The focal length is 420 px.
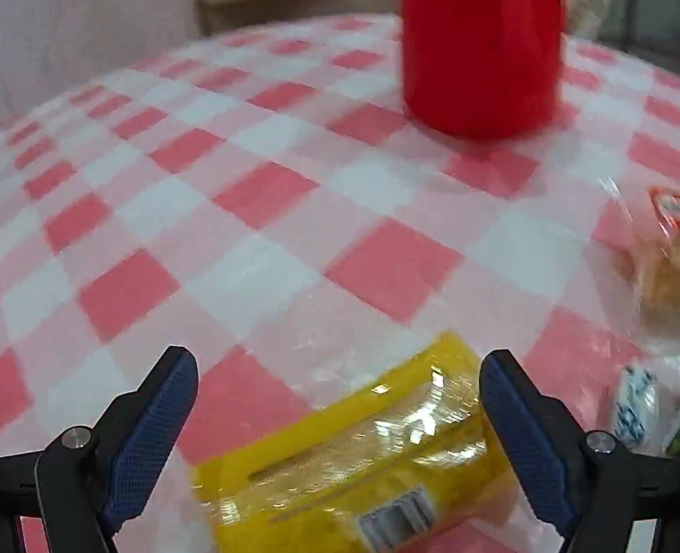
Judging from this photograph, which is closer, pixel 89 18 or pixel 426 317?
pixel 426 317

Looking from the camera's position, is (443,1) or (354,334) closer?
(354,334)

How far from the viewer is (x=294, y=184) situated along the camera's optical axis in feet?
0.902

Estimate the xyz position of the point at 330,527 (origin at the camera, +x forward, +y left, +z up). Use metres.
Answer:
(0.104, 0.002, -0.071)

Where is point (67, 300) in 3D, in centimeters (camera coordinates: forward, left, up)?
(22.4, 16.9, -1.9)

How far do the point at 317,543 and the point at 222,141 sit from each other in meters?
0.306

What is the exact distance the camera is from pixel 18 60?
82.8 cm

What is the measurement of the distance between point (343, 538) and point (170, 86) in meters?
0.495

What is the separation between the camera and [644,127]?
11.28 inches

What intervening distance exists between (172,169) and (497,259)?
24.8 centimetres

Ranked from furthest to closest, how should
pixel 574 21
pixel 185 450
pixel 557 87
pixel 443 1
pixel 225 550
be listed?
pixel 574 21
pixel 557 87
pixel 443 1
pixel 185 450
pixel 225 550

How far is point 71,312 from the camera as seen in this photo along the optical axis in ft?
0.710

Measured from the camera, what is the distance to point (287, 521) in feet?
0.349

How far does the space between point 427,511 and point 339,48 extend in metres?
0.496

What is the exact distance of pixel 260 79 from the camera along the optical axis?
0.414 meters

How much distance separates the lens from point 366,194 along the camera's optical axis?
0.259 meters

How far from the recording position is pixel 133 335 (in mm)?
203

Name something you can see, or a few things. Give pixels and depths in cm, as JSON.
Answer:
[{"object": "yellow pack", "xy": [351, 479], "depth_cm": 11.2}]
